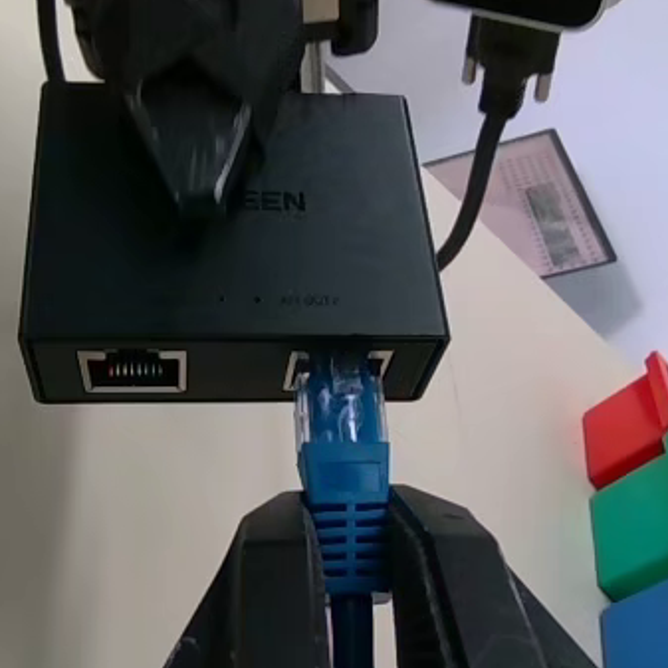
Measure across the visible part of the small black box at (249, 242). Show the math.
True size ≈ 6.1 cm
Opposite edges: (28, 242), (431, 242)
Apparent size = 431 − 28 = 403 px
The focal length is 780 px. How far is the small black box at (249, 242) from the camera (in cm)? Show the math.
Depth = focal length × true size ÷ apparent size = 780 × 6.1 ÷ 403 = 11.8 cm
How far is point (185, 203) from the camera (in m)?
0.112
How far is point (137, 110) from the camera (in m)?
0.119
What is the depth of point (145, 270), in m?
0.112
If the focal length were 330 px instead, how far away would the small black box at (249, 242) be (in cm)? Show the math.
Depth = focal length × true size ÷ apparent size = 330 × 6.1 ÷ 403 = 5.0 cm
